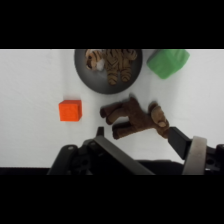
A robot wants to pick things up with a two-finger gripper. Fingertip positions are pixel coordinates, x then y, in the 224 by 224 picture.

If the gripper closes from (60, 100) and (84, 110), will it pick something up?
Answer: Yes

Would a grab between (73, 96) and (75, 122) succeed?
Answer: Yes

